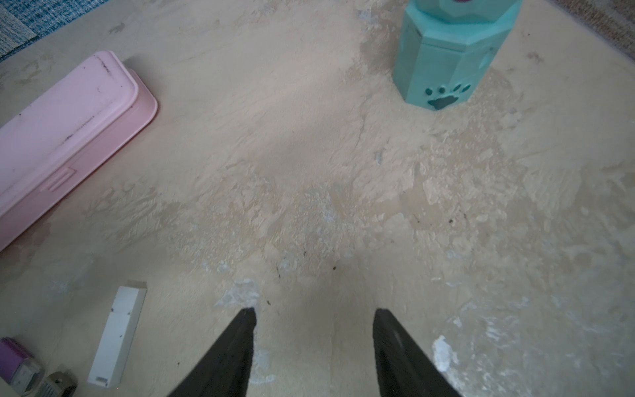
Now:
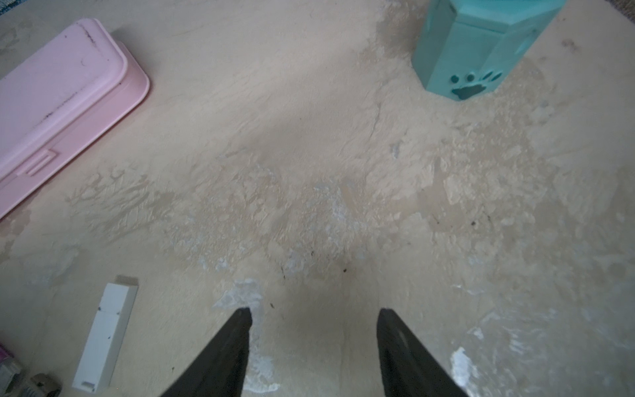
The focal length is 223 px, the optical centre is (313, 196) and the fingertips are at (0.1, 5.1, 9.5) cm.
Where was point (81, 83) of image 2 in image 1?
[98, 108]
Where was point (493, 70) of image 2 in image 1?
[462, 83]
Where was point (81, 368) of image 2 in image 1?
[95, 365]
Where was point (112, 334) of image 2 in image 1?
[123, 333]
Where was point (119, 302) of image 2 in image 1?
[130, 303]
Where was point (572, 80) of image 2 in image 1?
[538, 88]
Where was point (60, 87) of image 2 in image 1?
[78, 112]
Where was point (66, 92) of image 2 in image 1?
[85, 116]
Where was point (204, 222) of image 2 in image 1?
[206, 228]
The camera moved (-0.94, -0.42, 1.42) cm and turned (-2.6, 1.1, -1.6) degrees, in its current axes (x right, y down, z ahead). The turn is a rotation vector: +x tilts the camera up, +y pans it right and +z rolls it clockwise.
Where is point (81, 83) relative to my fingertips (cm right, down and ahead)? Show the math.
Same point in image 1: (98, 108)
Lens distortion: small
Without the rotation = (98, 108) rotated by (2.6, -1.1, 1.6) degrees = (88, 88)
Disparity in x = 88 − 81 = 7 px, too small to triangulate
Estimated depth ≈ 17.3 cm
Right of the camera ≈ -18.1 cm
Down from the camera ≈ -8.2 cm
Offset = (right, down, depth) − fingertips = (-18.1, -8.2, 17.3) − (0.1, 5.1, 9.5) = (-18.2, -13.3, 7.8) cm
Between the fingers? no
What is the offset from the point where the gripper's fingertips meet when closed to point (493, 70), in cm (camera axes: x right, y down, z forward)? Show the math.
Same point in image 1: (462, 83)
Lens distortion: small
Without the rotation = (462, 83) rotated by (2.6, -1.1, 1.6) degrees = (463, 76)
Disparity in x = 463 − 493 = -30 px
Pixels from centre = 463 − 313 = 150 px
Depth = (focal length × move right − pixels from centre × move ahead) ÷ disparity = (223 × (-0.94) − 150 × 1.42) ÷ (-30) = (-209.62 − 213) ÷ (-30) = -422.62 ÷ (-30) = 14.1 cm
Right of the camera ≈ 11.4 cm
Down from the camera ≈ -7.5 cm
Offset = (right, down, depth) − fingertips = (11.4, -7.5, 14.1) − (0.1, 5.1, 9.5) = (11.3, -12.6, 4.6) cm
Between the fingers? no
